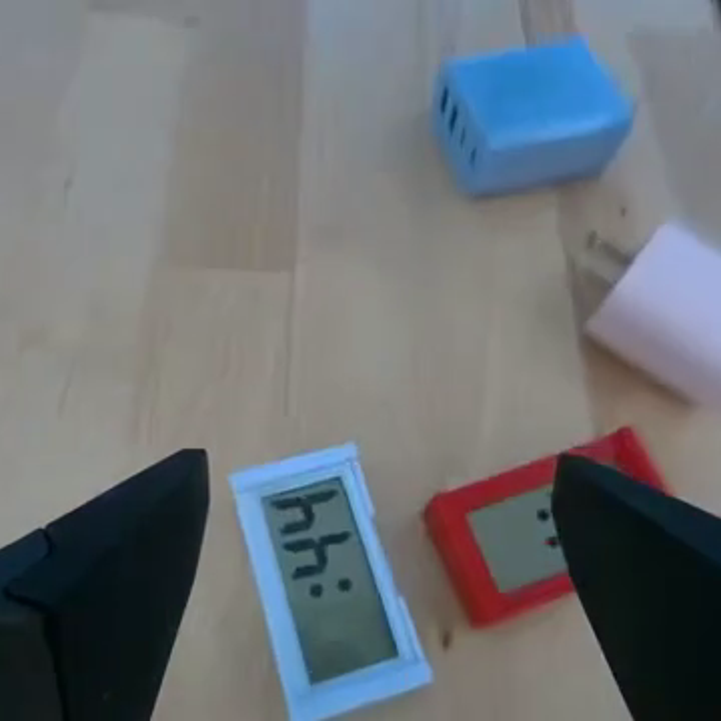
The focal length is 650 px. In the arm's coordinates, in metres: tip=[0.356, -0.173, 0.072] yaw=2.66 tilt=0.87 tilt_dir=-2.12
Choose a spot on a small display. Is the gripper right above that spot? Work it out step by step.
Small display: pixel (329, 581)
Spot straight below the gripper: (335, 577)
Gap right in the picture: about -0.002 m
Gap up in the picture: about -0.001 m
Picture right, in the arm's axes = (cos(yaw), sin(yaw)) = (cos(2.66), sin(2.66)) = (-0.886, 0.463)
Picture up, in the arm's axes = (-sin(yaw), cos(yaw)) = (-0.463, -0.886)
Move = gap right * picture right + gap up * picture up = -0.002 * (-0.886, 0.463) + (-0.001) * (-0.463, -0.886) = (0.002, 0.000) m
New position = tip + move = (0.356, -0.173) + (0.002, 0.000) = (0.358, -0.173) m
Distance to move = sqrt(0.002^2 + 0.000^2) = 0.002 m
Lined up (within 0.02 m)? 0.002 < 0.02, so yes
